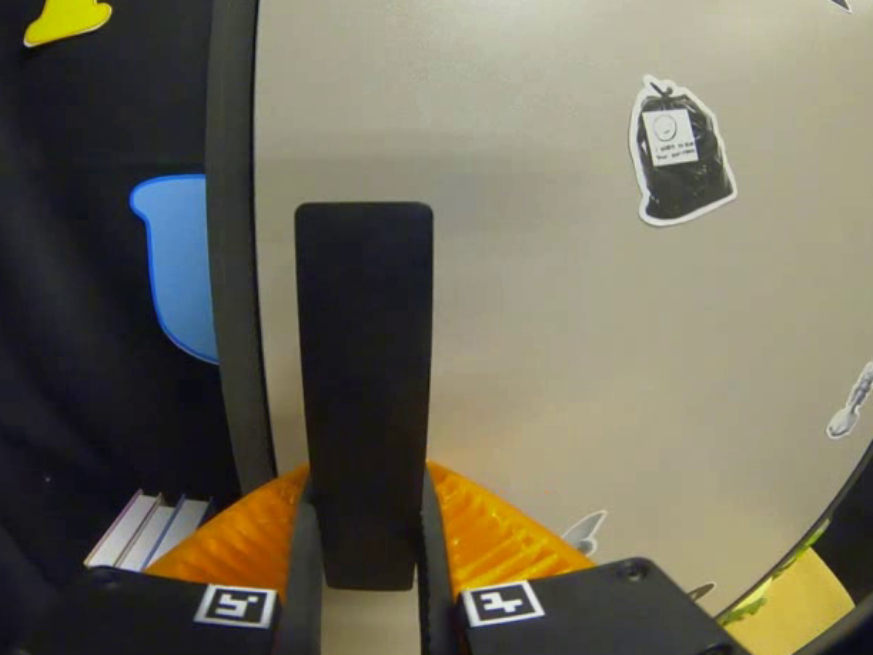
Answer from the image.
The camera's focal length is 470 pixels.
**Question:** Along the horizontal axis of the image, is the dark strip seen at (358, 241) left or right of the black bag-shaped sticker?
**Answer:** left

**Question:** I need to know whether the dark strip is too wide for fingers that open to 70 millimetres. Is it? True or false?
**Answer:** False

